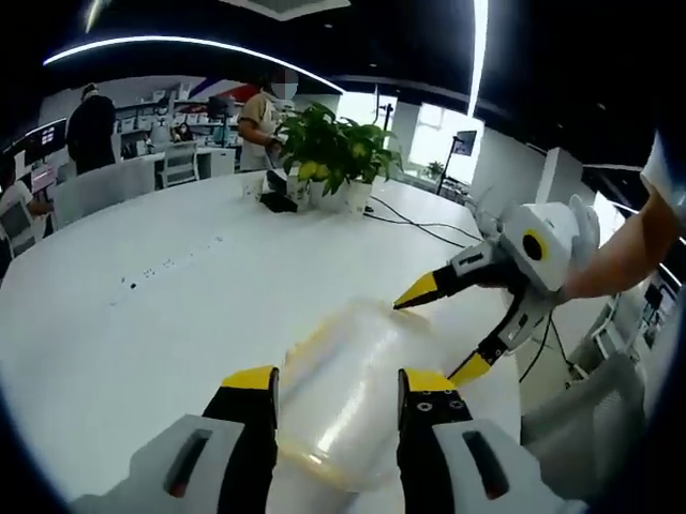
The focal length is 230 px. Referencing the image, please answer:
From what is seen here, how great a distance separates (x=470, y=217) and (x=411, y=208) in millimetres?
526

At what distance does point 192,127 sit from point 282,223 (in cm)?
524.9

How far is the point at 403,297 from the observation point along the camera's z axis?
0.681 feet

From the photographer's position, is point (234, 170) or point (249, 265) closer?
point (249, 265)

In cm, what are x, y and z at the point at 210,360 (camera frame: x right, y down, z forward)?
(-13.7, 10.2, 20.0)

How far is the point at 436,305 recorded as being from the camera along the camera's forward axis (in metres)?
0.37

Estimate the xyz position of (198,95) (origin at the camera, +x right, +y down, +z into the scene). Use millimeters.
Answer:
(-3469, -4231, 3609)

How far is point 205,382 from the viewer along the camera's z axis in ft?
0.58

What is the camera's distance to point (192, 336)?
217 millimetres

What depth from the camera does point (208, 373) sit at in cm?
18.7

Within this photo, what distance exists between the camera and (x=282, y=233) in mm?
489

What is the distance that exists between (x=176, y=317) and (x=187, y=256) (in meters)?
0.16

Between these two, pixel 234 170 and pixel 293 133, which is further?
pixel 234 170

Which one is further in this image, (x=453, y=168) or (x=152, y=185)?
(x=453, y=168)

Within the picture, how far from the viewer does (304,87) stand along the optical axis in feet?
17.18

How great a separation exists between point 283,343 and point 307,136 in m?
0.53

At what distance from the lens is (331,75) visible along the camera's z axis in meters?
4.52
